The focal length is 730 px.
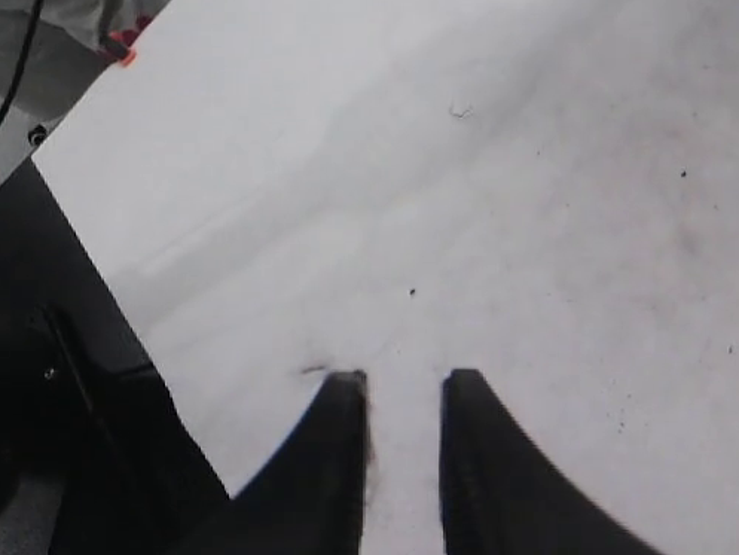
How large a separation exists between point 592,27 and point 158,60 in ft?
1.386

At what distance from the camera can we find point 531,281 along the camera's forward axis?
0.369m

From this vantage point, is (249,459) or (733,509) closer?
(733,509)

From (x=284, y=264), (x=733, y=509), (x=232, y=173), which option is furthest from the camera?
(x=232, y=173)

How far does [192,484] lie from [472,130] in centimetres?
26.2

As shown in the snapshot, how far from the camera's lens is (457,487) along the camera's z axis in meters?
0.102

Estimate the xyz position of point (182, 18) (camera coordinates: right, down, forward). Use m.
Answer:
(-0.179, -0.248, 0.694)

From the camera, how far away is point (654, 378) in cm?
31.8

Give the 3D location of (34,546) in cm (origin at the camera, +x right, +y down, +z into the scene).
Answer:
(-20.3, 16.2, 46.5)

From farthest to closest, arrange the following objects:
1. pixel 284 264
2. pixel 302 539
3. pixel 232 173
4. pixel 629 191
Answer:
pixel 232 173
pixel 284 264
pixel 629 191
pixel 302 539

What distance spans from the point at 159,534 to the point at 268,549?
14.91 inches

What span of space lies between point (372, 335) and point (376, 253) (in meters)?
0.053

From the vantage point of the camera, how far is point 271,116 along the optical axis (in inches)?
21.61

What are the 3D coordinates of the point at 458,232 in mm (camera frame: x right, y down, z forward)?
(50, -25, 407)

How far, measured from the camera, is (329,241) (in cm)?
45.7

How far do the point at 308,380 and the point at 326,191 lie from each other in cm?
13.1

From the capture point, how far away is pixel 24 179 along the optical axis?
27.97 inches

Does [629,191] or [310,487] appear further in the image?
[629,191]

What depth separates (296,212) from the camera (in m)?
0.486

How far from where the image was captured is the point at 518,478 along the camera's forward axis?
8.7 cm

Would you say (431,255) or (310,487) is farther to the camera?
(431,255)

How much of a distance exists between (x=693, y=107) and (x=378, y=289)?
0.634 feet

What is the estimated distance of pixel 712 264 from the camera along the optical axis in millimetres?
325
